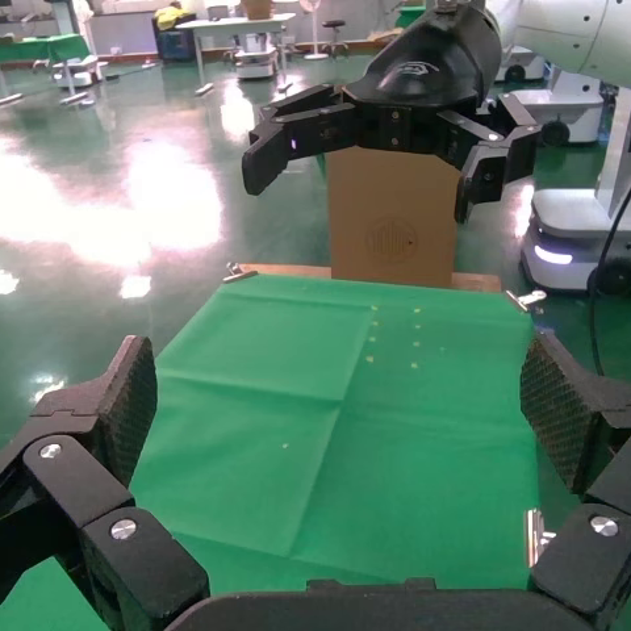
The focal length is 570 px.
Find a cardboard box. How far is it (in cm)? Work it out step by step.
Location: (391, 189)
Edge pixels: (328, 212), (454, 221)
Apparent span = √((454 - 328)² + (221 - 212)²) = 126 px
Real span ≈ 41.4 cm
Distance from the camera = focal length · real span / apparent span = 570 · 41.4 / 126 = 187.3 cm
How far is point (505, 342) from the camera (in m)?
0.980
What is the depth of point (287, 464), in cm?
75.4
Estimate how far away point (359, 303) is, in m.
1.084
